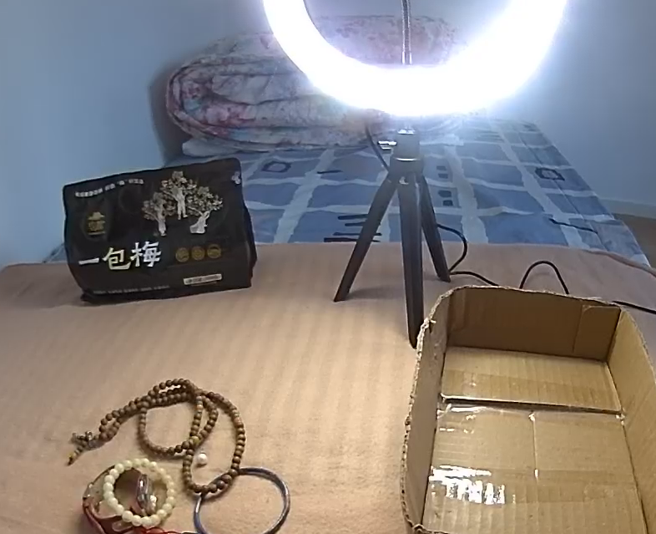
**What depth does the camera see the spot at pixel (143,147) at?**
approximately 122.0 cm

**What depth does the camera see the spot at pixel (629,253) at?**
approximately 67.0 cm

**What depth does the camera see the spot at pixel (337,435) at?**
approximately 38.3 cm

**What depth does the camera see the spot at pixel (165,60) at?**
approximately 127.1 cm

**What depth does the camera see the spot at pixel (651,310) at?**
approximately 51.2 cm

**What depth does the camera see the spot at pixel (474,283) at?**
approximately 58.4 cm

